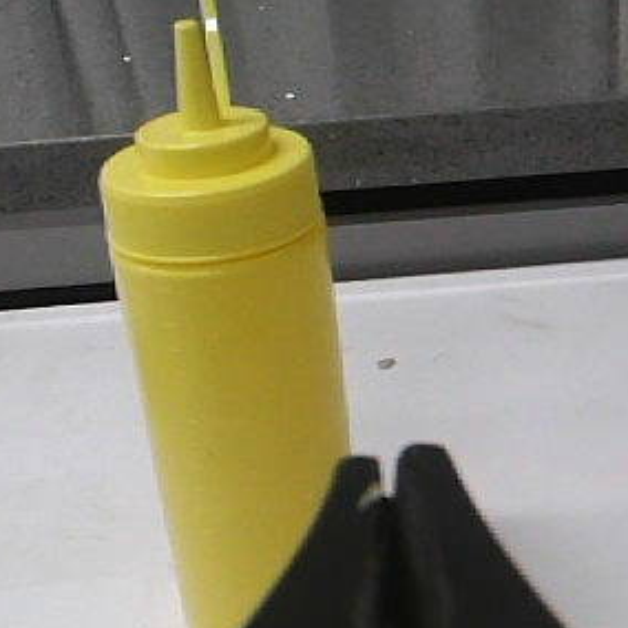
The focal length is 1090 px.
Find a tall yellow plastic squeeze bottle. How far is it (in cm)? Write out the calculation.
Pixel: (217, 237)
Edges: (124, 313), (330, 274)
Apparent size = √((330 − 124)² + (313 − 274)²) = 210 px
True size ≈ 6.0 cm
Depth = focal length × true size / apparent size = 1090 × 6.0 / 210 = 31.1 cm
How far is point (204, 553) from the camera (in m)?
0.335
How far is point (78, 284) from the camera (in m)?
0.618
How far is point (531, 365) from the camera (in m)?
0.505
